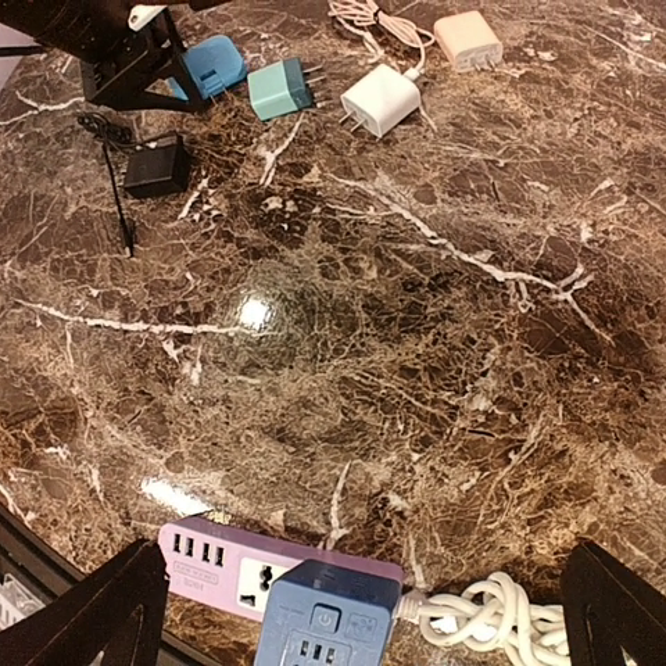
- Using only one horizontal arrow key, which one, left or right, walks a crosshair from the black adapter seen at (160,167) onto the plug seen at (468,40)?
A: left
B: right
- B
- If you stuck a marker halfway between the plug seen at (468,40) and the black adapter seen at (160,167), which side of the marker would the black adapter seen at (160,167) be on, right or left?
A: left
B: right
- A
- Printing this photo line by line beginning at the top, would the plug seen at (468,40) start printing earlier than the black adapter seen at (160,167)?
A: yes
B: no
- A
